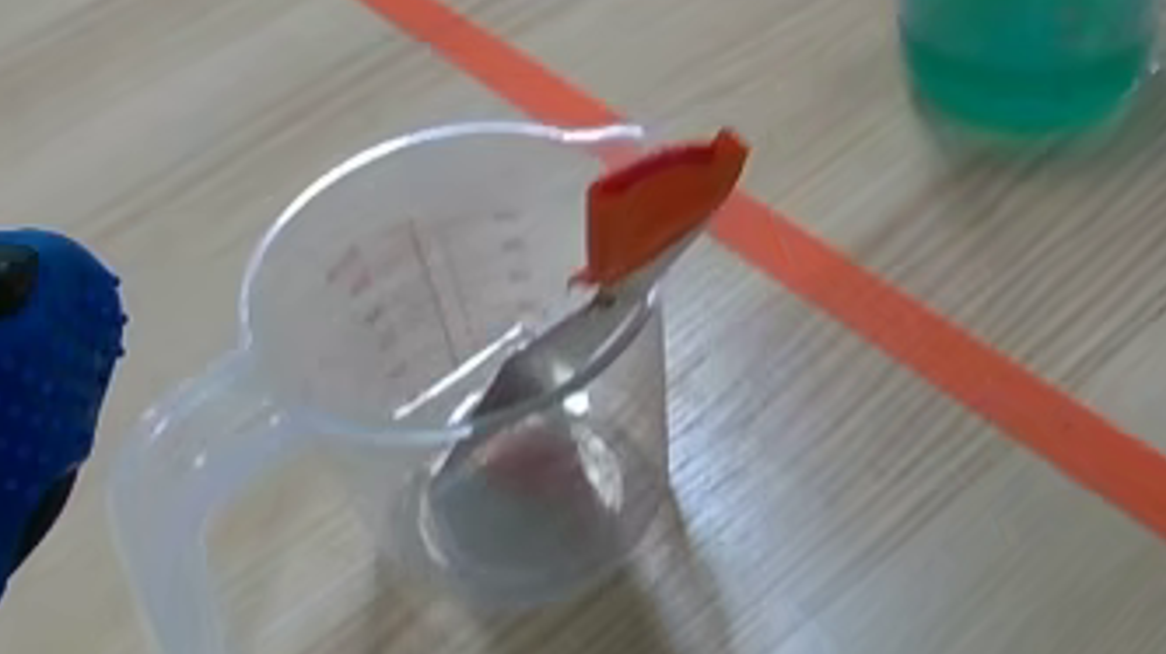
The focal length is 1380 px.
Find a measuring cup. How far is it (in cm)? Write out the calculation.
Pixel: (428, 253)
Endpoints: (322, 176), (471, 602)
Apparent size = sqrt((471 - 322)^2 + (602 - 176)^2) = 451 px
True size ≈ 10.7 cm
Distance from the camera = focal length * true size / apparent size = 1380 * 10.7 / 451 = 32.7 cm
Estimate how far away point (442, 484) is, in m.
0.277
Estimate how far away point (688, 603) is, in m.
0.324
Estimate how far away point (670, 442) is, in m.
0.358
